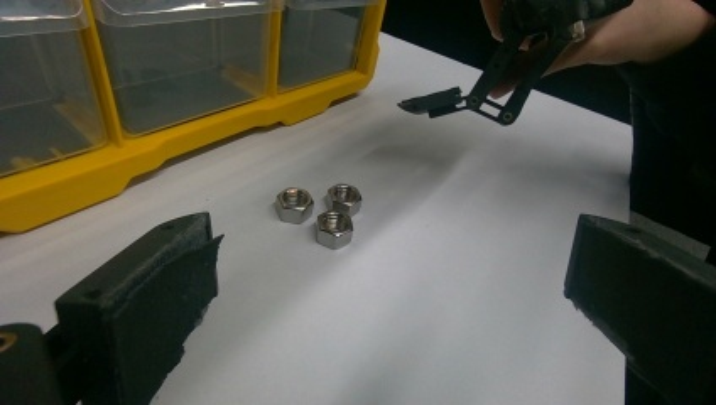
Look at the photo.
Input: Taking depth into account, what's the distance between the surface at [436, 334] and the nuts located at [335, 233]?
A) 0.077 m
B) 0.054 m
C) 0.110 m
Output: A
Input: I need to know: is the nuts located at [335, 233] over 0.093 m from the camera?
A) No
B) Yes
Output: B
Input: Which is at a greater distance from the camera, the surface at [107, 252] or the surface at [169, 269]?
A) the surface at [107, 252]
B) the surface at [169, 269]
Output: A
